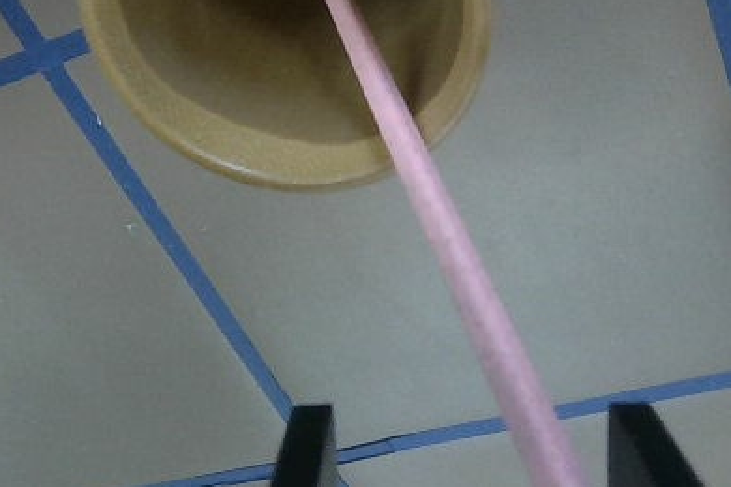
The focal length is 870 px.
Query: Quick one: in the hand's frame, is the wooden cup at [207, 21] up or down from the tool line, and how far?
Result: 0.082 metres up.
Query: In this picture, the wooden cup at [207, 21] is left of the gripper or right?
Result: Left.
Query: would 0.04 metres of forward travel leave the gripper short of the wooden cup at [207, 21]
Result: Yes.
